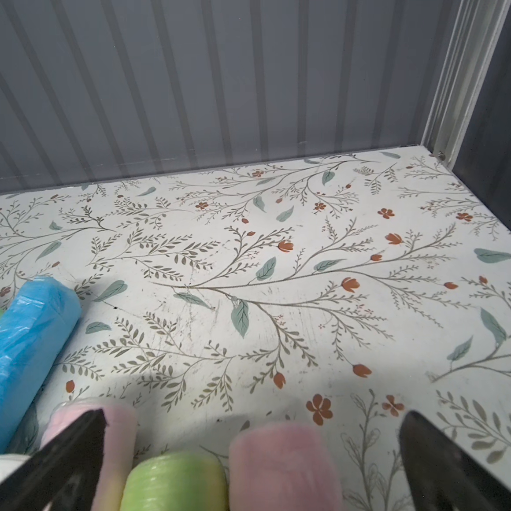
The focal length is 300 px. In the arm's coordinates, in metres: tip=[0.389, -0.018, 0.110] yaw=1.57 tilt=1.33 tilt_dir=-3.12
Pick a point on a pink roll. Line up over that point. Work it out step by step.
Pink roll: pixel (284, 472)
Where the gripper would land: (266, 481)
Offset right in the image ~ 0.008 m
Offset up in the image ~ 0.003 m
Image right, in the arm's axes = (cos(yaw), sin(yaw)) = (cos(1.57), sin(1.57)) = (0.001, 1.000)
Image up, in the arm's axes = (-sin(yaw), cos(yaw)) = (-1.000, 0.001)
Move = offset right * image right + offset up * image up = 0.008 * (0.001, 1.000) + 0.003 * (-1.000, 0.001) = (-0.003, 0.008) m
Target = tip + move = (0.389, -0.018) + (-0.003, 0.008) = (0.386, -0.010) m
Distance to move = sqrt((-0.003)**2 + 0.008**2) = 0.009 m
Lined up to begin with (within 0.02 m)? 0.009 < 0.02, so yes
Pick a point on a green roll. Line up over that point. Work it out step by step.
Green roll: pixel (174, 489)
Where the gripper would land: (266, 481)
Offset right in the image ~ -0.042 m
Offset up in the image ~ -0.001 m
Image right, in the arm's axes = (cos(yaw), sin(yaw)) = (cos(1.57), sin(1.57)) = (0.001, 1.000)
Image up, in the arm's axes = (-sin(yaw), cos(yaw)) = (-1.000, 0.001)
Move = offset right * image right + offset up * image up = -0.042 * (0.001, 1.000) + (-0.001) * (-1.000, 0.001) = (0.001, -0.042) m
Target = tip + move = (0.389, -0.018) + (0.001, -0.042) = (0.390, -0.060) m
Distance to move = sqrt(0.001**2 + (-0.042)**2) = 0.042 m
Lined up to begin with (within 0.02 m)? 0.042 >= 0.02, so no
